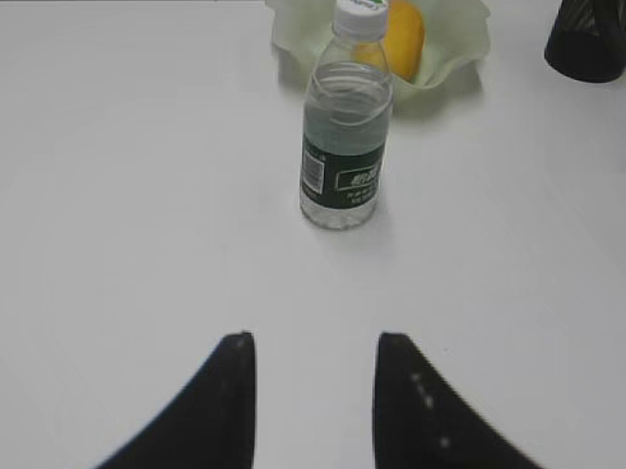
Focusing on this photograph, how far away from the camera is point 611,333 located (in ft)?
1.381

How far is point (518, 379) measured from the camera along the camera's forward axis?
0.395 metres

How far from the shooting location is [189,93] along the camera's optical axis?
570mm

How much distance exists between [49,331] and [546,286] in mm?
333

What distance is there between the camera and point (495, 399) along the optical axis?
38.5 cm

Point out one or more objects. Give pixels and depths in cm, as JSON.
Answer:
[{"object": "bottle", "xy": [347, 134], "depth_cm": 40.0}]

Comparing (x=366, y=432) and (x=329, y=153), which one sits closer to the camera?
(x=366, y=432)

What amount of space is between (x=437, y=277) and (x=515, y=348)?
0.069 m

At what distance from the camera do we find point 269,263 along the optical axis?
444 mm

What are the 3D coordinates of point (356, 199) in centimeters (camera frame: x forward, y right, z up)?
(44.5, 3.1, 2.5)

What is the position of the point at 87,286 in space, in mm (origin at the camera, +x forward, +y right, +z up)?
(424, -153, -35)

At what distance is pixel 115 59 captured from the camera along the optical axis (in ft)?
1.971

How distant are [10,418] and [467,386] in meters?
0.268

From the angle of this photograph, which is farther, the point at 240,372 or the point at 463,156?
the point at 463,156

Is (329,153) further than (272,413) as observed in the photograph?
Yes

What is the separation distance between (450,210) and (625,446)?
0.196 metres

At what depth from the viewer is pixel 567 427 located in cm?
37.6

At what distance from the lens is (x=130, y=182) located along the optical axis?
0.490 m
